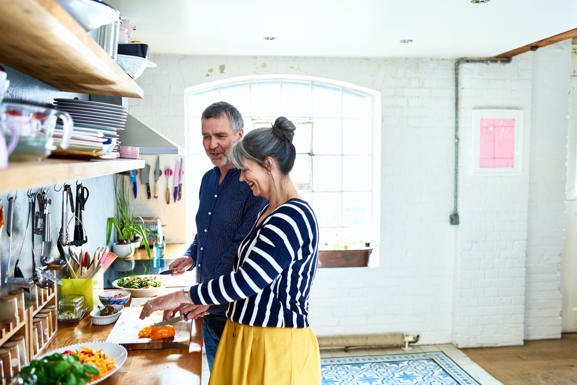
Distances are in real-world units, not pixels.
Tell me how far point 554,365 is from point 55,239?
4.05 metres

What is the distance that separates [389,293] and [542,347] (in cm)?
153

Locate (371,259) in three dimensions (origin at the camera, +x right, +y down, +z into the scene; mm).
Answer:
(835, 678, 4605)

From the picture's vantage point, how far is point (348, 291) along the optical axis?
4.42 metres

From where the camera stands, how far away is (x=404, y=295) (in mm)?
4496

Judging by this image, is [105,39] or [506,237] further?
[506,237]

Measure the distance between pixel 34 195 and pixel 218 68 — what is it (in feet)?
8.60

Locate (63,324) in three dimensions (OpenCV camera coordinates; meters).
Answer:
(-1.03, 0.60, 2.09)

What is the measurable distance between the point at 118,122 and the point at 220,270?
0.80 metres

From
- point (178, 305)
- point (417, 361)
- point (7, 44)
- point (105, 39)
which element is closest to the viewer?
point (7, 44)

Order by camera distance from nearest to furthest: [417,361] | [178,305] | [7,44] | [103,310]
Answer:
[7,44]
[178,305]
[103,310]
[417,361]

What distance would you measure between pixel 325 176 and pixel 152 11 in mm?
2372

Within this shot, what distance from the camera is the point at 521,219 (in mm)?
4391

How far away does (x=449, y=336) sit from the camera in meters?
4.54

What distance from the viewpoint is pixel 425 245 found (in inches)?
177

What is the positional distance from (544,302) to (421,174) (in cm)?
180

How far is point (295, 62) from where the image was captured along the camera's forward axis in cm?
424

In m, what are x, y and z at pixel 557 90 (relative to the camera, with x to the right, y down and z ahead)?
(2.60, -0.99, 4.43)

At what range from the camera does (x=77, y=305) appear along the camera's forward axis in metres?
2.12

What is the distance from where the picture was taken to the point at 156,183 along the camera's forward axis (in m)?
4.25

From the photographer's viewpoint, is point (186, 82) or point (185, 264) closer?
point (185, 264)

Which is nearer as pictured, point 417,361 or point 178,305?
point 178,305

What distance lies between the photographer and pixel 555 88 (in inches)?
174
